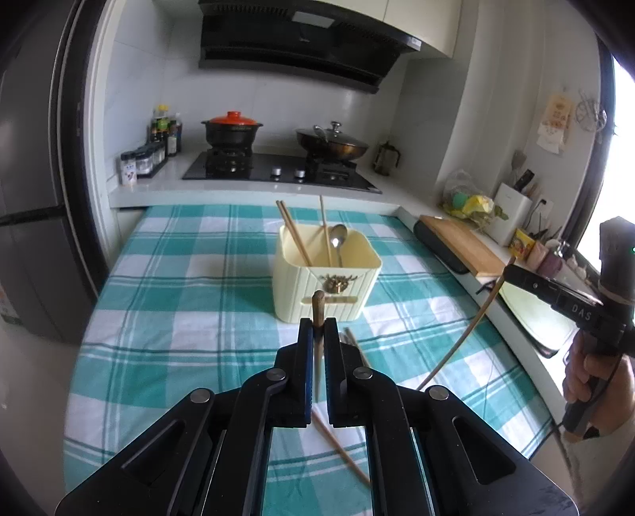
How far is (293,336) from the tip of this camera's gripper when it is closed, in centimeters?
28.5

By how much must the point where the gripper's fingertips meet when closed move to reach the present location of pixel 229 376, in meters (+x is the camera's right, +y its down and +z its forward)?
(-0.123, 0.129, 0.181)

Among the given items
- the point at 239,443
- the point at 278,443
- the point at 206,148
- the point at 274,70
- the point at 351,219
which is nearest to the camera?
the point at 239,443

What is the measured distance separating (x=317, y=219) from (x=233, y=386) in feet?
1.84

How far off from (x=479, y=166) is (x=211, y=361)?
1.23 metres

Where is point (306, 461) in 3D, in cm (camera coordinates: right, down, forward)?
(-1.1, 24.8, 23.4)

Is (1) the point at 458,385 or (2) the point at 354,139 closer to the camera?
(1) the point at 458,385

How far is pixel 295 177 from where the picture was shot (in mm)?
884

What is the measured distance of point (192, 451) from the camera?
39 millimetres

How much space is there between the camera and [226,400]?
0.208 feet

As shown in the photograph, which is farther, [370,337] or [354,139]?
[354,139]

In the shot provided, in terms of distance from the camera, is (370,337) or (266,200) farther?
(266,200)

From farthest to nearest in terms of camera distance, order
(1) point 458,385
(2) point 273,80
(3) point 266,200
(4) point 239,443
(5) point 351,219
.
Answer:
(2) point 273,80, (5) point 351,219, (3) point 266,200, (1) point 458,385, (4) point 239,443

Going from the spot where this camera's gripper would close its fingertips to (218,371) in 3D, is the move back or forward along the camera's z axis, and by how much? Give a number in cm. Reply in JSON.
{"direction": "forward", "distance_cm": 18.1}

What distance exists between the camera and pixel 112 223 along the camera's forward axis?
0.60 metres

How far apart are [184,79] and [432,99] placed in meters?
1.21

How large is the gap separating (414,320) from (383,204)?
510 mm

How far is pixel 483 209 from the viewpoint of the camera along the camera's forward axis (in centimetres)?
80.9

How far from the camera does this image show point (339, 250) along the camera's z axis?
0.48 meters

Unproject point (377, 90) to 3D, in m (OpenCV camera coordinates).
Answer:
(0.320, -0.892, 1.015)

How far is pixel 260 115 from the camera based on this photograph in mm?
1049

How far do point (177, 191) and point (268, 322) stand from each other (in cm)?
51.2

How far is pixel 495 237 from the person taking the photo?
2.825 ft

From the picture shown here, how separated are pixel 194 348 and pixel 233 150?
0.79m

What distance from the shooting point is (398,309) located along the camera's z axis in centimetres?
50.0

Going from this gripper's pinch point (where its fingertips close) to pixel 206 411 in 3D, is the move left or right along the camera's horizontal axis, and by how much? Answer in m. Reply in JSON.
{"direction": "left", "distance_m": 0.030}

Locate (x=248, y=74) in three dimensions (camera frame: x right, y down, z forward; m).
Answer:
(-0.325, -0.914, 0.899)
